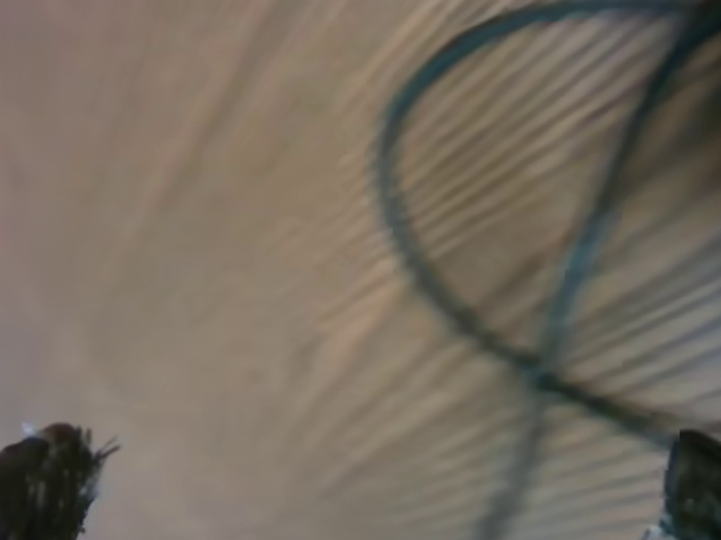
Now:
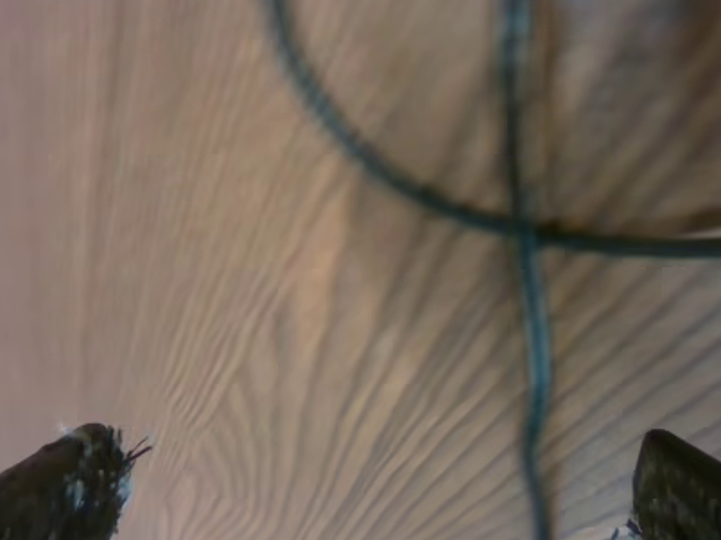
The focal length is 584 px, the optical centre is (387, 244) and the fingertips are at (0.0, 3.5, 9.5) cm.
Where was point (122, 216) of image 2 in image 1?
[185, 223]
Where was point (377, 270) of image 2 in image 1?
[402, 349]
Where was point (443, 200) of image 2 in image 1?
[475, 324]
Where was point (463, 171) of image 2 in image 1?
[505, 309]
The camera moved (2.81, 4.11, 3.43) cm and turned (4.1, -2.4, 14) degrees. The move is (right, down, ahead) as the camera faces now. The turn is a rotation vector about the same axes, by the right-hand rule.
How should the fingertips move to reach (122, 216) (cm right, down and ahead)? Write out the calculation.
Match in image 1: (185, 223)
Lens distortion: small
Corrected for the turn = (185, 223) rotated by (-4.1, 2.4, -14) degrees = (217, 310)
Disparity in x = 217 - 122 = 95 px
Pixels from centre = 217 - 387 = -170 px
Depth = (focal length · move right - pixels from centre · move ahead) / disparity = (584 · 2.81 - (-170) · 3.43) / 95 = (1641.04 - (-583.1)) / 95 = 2224.14 / 95 = 23.4 cm
Right of the camera = (x - centre x) · depth / focal length = (122 - 387) · 23.4 / 584 = -10.6 cm
Down from the camera = (y - centre y) · depth / focal length = (216 - 244) · 23.4 / 584 = -1.1 cm
From the fingertips = (right, down, depth) - fingertips = (-10.6, -1.1, 23.4) - (0.0, 3.5, 9.5) = (-10.6, -4.6, 13.9) cm
Is that point where the fingertips would close? no
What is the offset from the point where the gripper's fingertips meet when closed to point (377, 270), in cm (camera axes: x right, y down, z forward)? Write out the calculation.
Match in image 1: (402, 349)
Lens distortion: small
Corrected for the turn = (402, 349) rotated by (-4.1, 2.4, -14) degrees = (457, 383)
Disparity in y = 383 - 270 = 113 px
Pixels from centre = 383 - 244 = 139 px
Depth = (focal length · move down - pixels from centre · move ahead) / disparity = (584 · 4.11 - 139 · 3.43) / 113 = (2400.24 - 476.77) / 113 = 1923.47 / 113 = 17.0 cm
Right of the camera = (x - centre x) · depth / focal length = (377 - 387) · 17.0 / 584 = -0.3 cm
Down from the camera = (y - centre y) · depth / focal length = (270 - 244) · 17.0 / 584 = 0.8 cm
From the fingertips = (right, down, depth) - fingertips = (-0.3, 0.8, 17.0) - (0.0, 3.5, 9.5) = (-0.3, -2.7, 7.5) cm
Is that point where the fingertips would close? no
